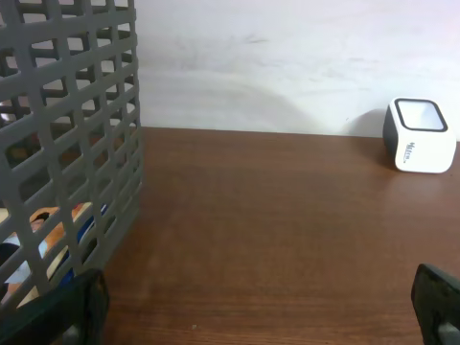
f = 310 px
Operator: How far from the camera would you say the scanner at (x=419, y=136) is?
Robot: Maybe 476 millimetres.
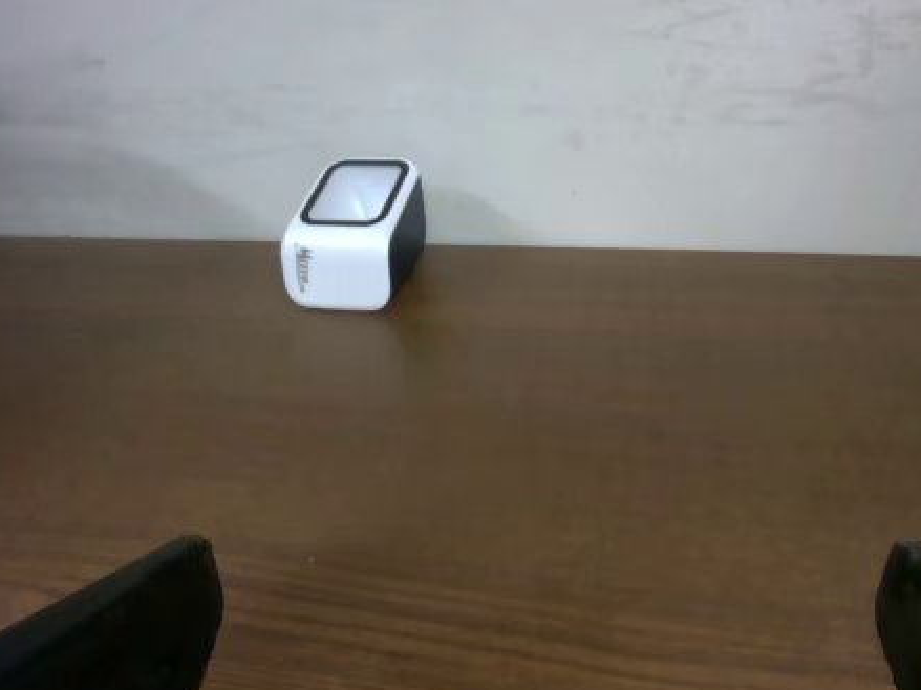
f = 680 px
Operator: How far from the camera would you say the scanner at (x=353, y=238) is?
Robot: Maybe 519 millimetres.
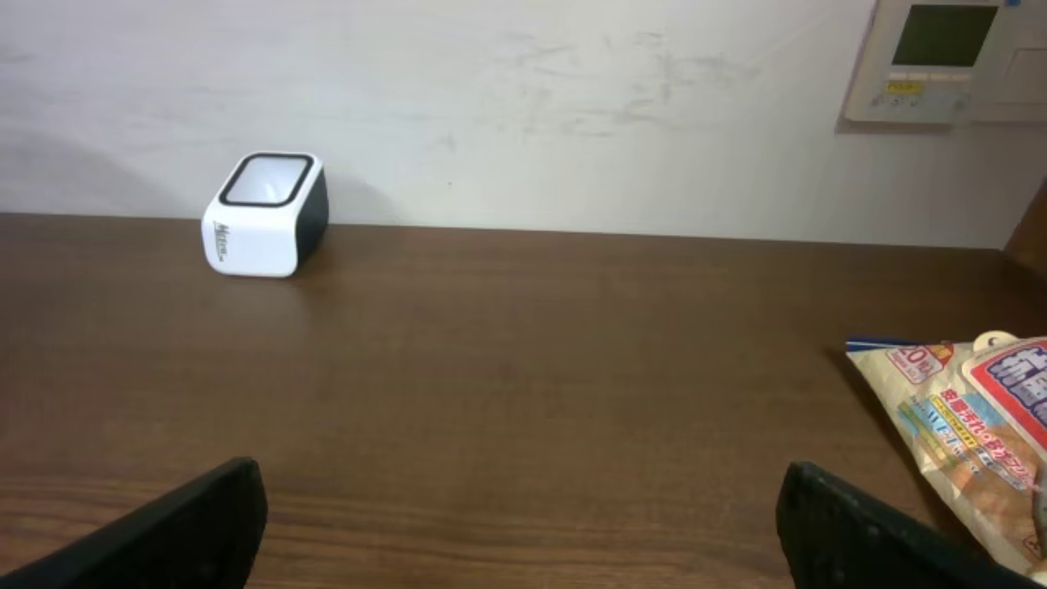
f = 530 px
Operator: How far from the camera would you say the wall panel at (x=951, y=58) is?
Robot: Maybe 525 millimetres.
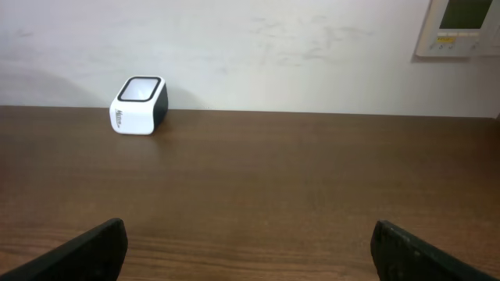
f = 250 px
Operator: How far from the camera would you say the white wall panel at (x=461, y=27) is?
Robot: Maybe 511 millimetres.
